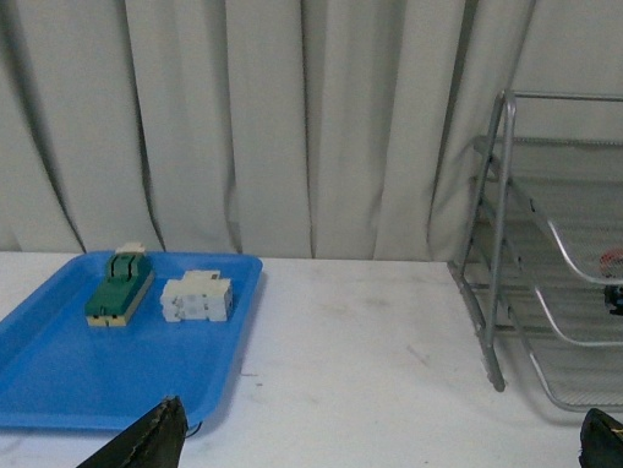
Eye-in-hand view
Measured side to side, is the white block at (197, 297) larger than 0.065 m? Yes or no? yes
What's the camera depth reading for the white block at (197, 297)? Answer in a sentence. Seen from the camera, the white block at (197, 297) lies at a depth of 0.569 m.
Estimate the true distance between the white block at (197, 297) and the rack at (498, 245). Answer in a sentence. In the real scene, the white block at (197, 297) and the rack at (498, 245) are separated by 0.338 m, point to point.
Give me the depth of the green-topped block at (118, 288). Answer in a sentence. From the viewpoint of this photo, the green-topped block at (118, 288) is 0.591 m away.
